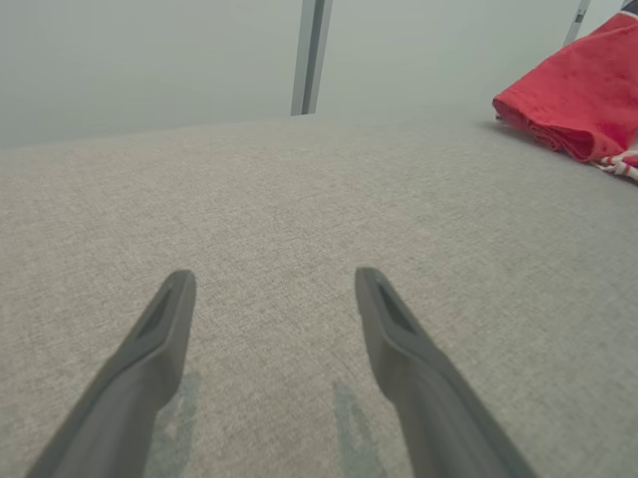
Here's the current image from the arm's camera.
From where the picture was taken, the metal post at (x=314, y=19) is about 706 mm away.
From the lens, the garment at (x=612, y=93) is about 394 mm away.
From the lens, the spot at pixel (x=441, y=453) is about 63 mm away.
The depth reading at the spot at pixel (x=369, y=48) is 814 mm.
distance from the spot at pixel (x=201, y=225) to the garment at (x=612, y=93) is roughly 410 mm
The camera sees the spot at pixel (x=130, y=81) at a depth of 553 mm.
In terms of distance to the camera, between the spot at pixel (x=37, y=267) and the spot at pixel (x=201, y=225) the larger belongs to the spot at pixel (x=201, y=225).
